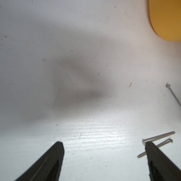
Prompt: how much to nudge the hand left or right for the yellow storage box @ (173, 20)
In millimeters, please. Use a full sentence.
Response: The side offset from the fingertips to the yellow storage box @ (173, 20) works out to 80mm right.

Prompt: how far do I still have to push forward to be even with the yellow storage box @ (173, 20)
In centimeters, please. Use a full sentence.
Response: The forward distance from the fingertips along the gripper's pointing direction to the yellow storage box @ (173, 20) is 7.7cm.

